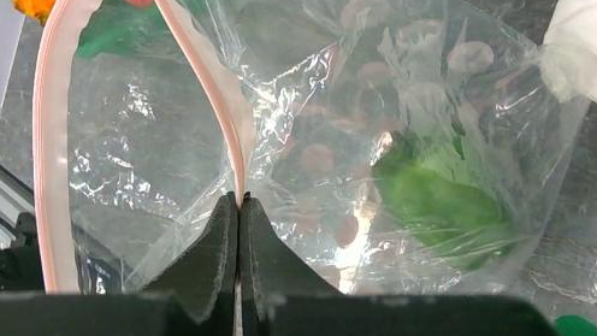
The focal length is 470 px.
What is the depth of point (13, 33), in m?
0.734
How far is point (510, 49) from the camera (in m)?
0.329
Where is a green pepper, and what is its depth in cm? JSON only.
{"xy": [432, 195], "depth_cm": 32.6}
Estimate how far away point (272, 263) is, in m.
0.092
